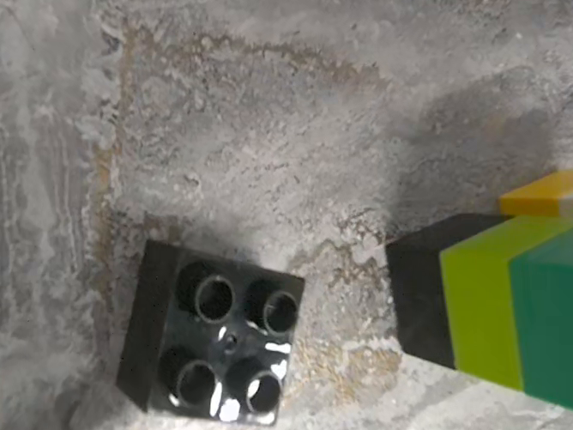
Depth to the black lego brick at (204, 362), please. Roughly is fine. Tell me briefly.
The estimated depth of the black lego brick at (204, 362) from the camera is 113 mm.
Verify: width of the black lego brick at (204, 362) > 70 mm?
No
